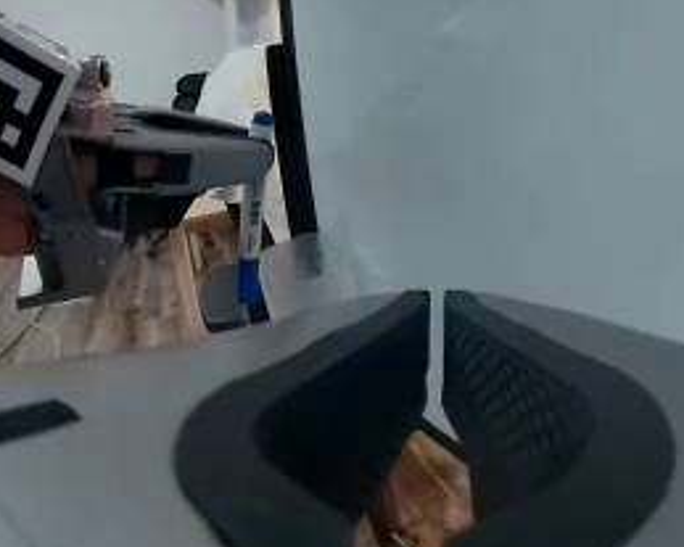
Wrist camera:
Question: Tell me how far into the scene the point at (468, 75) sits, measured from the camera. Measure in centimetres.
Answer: Depth: 16.6 cm.

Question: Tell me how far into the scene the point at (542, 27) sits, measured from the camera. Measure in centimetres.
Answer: Depth: 12.3 cm.

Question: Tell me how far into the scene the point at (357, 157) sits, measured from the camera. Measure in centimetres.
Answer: Depth: 28.0 cm.

